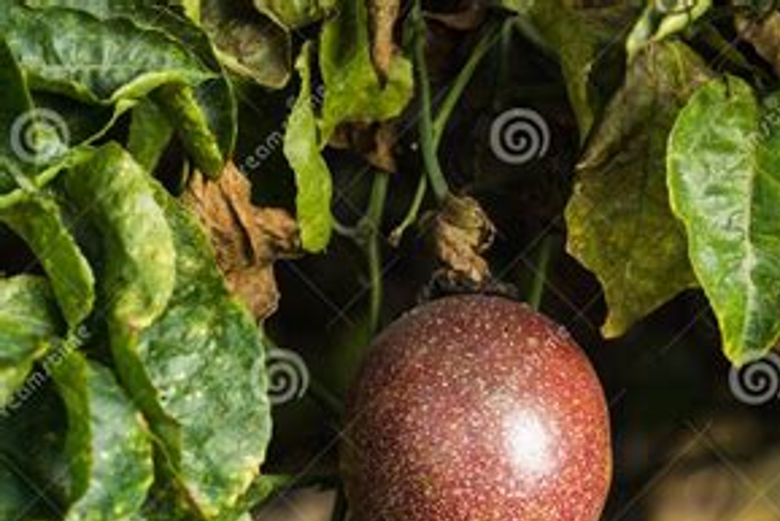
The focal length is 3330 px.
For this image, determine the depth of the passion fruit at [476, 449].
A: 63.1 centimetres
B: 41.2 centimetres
A: 63.1 centimetres
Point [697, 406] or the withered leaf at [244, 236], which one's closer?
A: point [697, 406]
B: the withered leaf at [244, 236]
B: the withered leaf at [244, 236]
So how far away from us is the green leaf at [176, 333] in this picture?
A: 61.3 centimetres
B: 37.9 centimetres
A: 61.3 centimetres
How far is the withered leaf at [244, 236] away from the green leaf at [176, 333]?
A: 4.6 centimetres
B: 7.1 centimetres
A: 4.6 centimetres
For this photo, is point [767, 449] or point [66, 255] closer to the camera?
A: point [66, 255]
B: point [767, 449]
A: point [66, 255]
